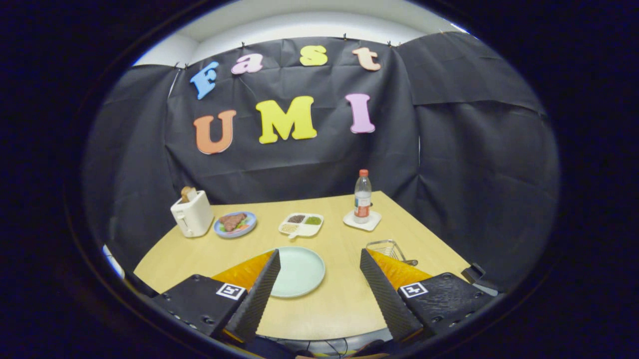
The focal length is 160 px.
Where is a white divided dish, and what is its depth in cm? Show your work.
Pixel: (301, 224)
Edge pixels: (278, 227), (323, 223)
Apparent size = sqrt((323 - 278)^2 + (227 - 223)^2) = 45 px
Real size: about 17.4 cm
Distance from the camera = focal length * real size / apparent size = 160 * 17.4 / 45 = 61.9 cm
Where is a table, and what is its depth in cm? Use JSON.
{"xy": [344, 298], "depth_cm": 26.1}
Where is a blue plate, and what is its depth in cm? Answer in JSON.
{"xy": [235, 224], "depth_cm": 57.0}
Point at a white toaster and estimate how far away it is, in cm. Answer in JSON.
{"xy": [192, 214], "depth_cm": 45.3}
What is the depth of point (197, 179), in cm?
83.0
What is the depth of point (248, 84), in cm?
75.1
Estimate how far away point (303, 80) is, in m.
0.817
